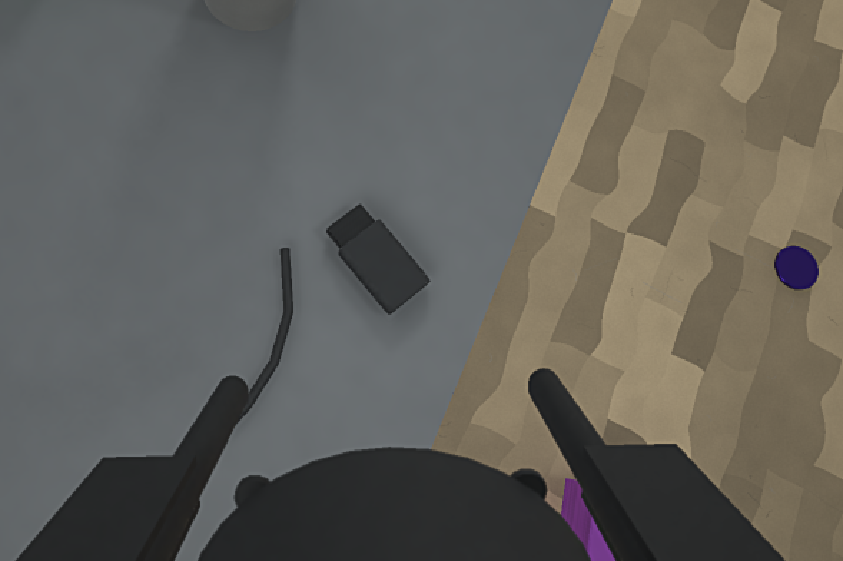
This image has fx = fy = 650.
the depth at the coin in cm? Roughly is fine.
Close to 34 cm.
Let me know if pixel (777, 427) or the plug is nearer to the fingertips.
That's the plug.
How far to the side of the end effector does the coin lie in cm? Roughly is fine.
Should be 21 cm to the right.
